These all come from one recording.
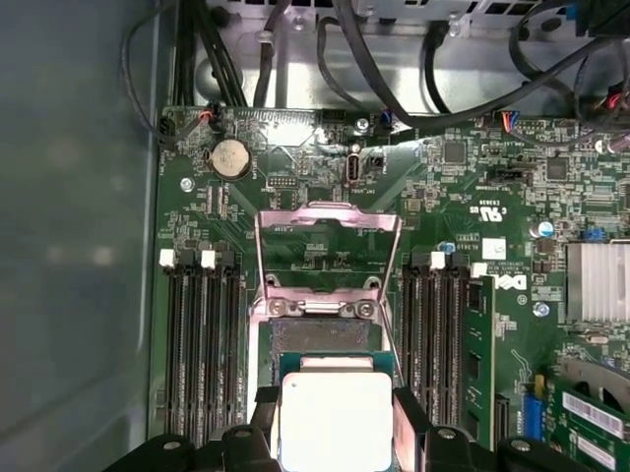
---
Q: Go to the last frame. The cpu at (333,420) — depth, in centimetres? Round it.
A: 15 cm
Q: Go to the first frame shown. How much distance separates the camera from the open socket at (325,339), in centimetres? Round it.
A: 21 cm
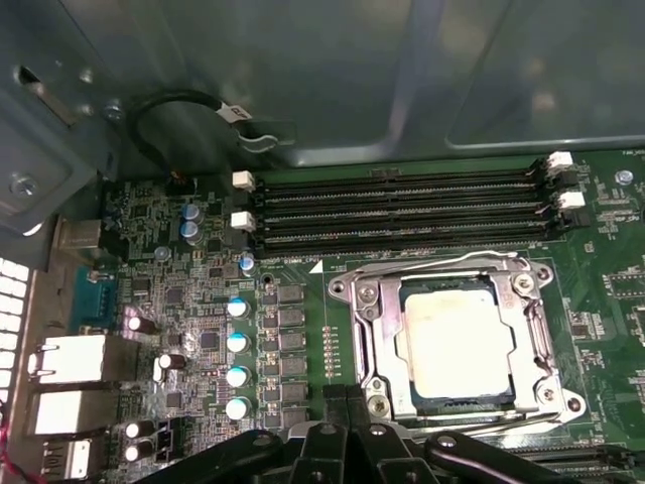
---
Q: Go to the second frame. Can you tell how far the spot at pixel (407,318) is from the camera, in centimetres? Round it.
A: 17 cm
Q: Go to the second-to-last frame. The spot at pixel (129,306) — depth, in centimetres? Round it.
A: 19 cm
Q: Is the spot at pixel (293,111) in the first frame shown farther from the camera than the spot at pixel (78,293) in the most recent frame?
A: yes
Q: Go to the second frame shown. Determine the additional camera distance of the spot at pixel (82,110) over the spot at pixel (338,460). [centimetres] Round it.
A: 5 cm
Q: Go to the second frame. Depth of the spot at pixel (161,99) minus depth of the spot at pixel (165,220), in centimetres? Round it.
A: -5 cm
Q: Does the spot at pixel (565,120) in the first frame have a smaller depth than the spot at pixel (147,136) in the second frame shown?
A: no
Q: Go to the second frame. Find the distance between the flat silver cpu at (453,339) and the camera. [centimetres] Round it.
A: 17 cm
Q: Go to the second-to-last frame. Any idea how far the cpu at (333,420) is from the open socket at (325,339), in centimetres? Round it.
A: 6 cm
